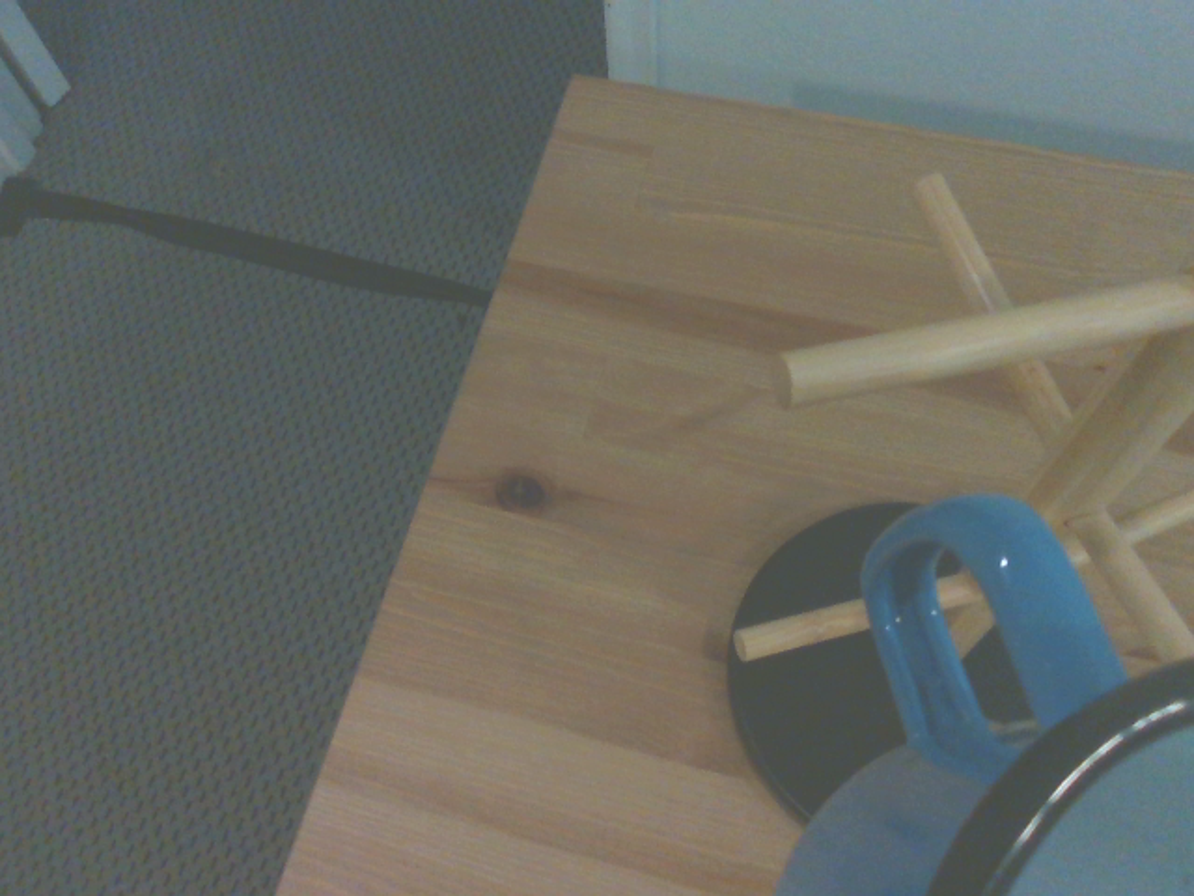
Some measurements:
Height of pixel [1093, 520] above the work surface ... 216 millimetres
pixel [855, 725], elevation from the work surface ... 15 millimetres
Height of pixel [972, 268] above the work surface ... 236 millimetres
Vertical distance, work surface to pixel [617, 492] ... 0 millimetres
